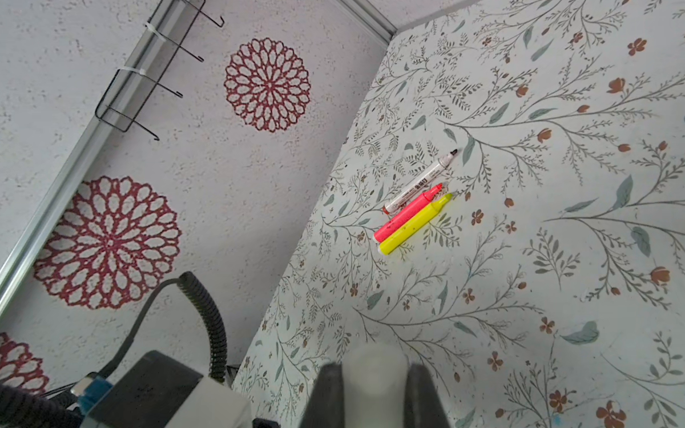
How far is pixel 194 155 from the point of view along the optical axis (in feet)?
2.339

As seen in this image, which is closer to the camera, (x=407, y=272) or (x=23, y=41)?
(x=407, y=272)

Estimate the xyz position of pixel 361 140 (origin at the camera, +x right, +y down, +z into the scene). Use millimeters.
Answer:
(38, -130, 699)

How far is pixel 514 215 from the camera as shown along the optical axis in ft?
1.203

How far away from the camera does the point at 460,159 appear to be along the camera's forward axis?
0.460 meters

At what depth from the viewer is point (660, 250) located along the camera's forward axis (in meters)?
0.256

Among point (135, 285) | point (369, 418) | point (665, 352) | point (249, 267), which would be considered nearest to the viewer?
point (369, 418)

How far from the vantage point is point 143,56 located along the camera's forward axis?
0.630 meters

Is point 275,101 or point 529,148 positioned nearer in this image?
point 529,148

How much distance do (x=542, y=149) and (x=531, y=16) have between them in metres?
0.199

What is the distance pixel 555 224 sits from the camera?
32.8 centimetres

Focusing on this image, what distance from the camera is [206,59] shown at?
69.0 cm

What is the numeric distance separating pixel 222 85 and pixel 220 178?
0.528 feet

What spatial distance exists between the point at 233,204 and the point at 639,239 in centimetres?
65.0

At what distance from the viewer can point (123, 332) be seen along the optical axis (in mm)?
716

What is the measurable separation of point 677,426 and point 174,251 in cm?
70.9

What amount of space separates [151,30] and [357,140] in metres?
0.380

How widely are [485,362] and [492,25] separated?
0.418 m

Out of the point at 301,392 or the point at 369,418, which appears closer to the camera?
the point at 369,418

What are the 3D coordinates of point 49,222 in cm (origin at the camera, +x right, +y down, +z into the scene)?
(-43.5, 0.7, 61.9)

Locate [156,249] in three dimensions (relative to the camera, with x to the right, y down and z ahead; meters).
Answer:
(-0.321, 0.052, 0.713)

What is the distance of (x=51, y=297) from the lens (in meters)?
0.659

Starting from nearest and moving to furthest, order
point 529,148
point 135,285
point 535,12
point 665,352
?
point 665,352 < point 529,148 < point 535,12 < point 135,285
